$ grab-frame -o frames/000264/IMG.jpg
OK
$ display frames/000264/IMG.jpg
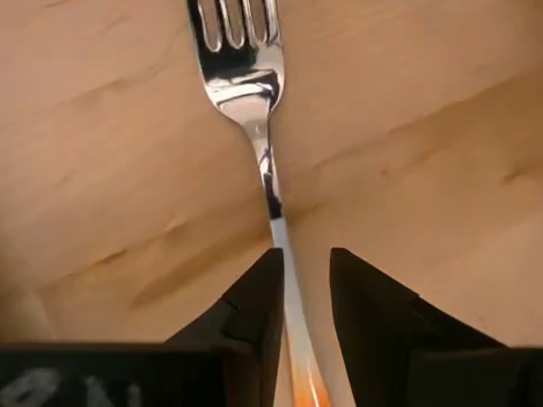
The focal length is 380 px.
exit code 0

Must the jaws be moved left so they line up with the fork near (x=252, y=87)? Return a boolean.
True
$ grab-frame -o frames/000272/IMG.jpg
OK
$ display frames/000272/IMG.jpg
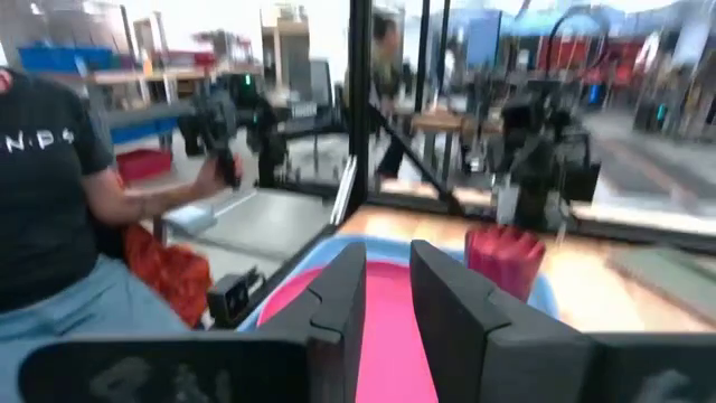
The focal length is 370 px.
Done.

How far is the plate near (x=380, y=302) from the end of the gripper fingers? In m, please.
0.393 m.
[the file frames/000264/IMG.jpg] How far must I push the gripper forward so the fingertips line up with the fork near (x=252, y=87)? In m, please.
0.020 m.
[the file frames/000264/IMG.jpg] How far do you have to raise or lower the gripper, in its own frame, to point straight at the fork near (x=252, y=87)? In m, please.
0.048 m up.
